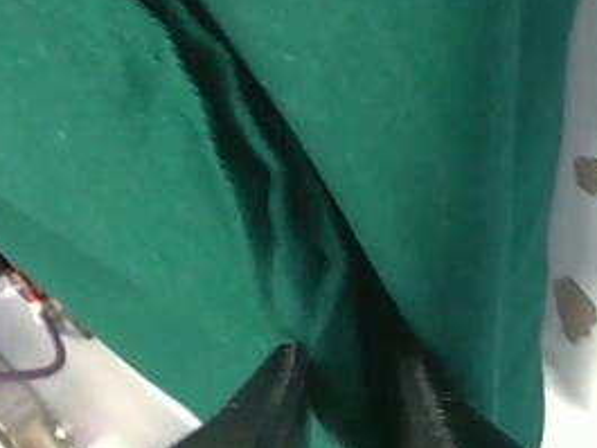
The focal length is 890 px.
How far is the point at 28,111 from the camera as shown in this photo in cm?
16.2

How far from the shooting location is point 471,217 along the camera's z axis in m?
0.127

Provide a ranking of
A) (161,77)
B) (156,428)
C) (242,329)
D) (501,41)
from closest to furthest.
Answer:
(501,41)
(161,77)
(242,329)
(156,428)

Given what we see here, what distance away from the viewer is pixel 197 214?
15.1cm

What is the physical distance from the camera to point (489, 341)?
143 mm

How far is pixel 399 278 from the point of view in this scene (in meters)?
0.131

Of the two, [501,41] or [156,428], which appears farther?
[156,428]

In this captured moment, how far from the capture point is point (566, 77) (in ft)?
0.544

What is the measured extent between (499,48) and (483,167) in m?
0.017

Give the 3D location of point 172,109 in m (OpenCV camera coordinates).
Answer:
(-0.020, -0.018, 0.142)

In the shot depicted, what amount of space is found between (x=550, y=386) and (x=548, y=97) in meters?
0.100

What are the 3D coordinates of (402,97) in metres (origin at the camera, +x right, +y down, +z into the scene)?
(0.014, -0.017, 0.118)

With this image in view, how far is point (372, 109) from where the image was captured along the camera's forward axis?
4.72 inches

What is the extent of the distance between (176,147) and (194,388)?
3.49 inches

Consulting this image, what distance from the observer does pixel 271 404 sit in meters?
0.114

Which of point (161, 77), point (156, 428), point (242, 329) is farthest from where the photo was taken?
point (156, 428)

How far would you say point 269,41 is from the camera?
0.125m

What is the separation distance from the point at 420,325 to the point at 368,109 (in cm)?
3.5

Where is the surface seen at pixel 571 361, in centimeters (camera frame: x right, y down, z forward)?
(6.8, 3.4, 21.5)

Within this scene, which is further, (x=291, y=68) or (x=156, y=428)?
(x=156, y=428)

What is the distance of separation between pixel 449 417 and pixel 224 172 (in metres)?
0.054

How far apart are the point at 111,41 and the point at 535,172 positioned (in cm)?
7.7
